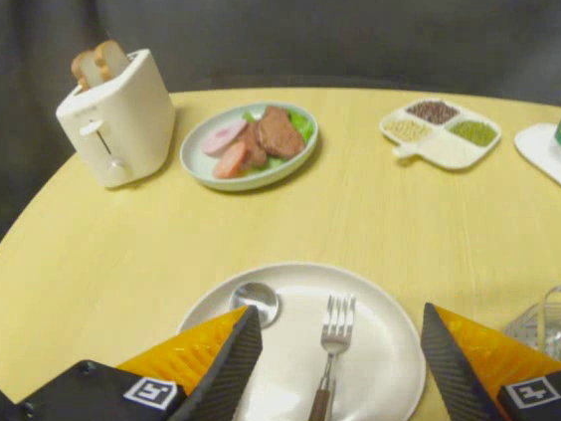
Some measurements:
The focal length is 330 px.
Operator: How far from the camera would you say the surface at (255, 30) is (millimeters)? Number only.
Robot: 615
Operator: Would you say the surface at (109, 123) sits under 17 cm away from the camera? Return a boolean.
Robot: False
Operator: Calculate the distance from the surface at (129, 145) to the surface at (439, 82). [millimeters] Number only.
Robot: 602
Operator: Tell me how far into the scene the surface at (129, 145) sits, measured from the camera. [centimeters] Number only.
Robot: 44.5
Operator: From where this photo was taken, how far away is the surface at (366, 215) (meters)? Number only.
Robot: 0.362
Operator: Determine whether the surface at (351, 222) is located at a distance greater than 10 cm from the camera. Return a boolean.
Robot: True
